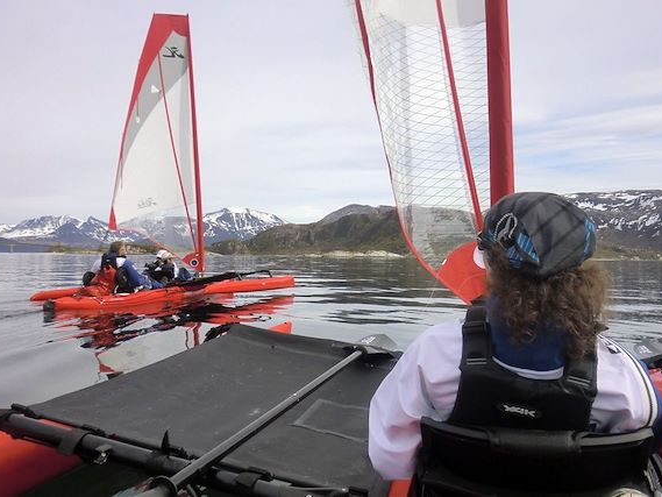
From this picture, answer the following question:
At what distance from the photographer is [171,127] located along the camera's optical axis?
16489 mm

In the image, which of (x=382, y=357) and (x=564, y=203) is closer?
(x=564, y=203)

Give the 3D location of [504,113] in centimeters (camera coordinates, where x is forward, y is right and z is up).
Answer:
(344, 124, 96)

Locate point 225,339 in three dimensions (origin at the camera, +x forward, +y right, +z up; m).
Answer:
(5.56, -1.20, -1.04)

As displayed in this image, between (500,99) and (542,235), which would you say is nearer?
(542,235)

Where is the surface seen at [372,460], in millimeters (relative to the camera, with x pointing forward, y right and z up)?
(2028, 176, -888)

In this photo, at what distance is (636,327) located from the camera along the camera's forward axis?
37.9 feet

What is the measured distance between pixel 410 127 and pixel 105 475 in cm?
356

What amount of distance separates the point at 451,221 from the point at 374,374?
1.68 meters

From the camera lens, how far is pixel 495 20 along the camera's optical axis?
342cm

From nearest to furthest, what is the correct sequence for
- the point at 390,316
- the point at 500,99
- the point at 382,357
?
the point at 500,99 < the point at 382,357 < the point at 390,316

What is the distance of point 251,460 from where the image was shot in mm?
2998

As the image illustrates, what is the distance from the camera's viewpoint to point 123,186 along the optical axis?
16.9 metres

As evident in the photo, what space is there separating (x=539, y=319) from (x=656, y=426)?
31.2 inches

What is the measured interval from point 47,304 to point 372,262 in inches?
2006

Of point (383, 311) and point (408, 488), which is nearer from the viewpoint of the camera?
point (408, 488)

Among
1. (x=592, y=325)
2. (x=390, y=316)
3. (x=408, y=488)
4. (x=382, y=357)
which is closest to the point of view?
(x=592, y=325)

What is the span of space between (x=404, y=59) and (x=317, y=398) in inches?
111

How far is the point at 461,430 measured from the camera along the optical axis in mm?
1767

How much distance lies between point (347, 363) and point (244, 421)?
95cm

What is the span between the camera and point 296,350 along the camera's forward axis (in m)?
5.24

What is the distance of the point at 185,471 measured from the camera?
2.32 meters

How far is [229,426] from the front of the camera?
11.5 feet
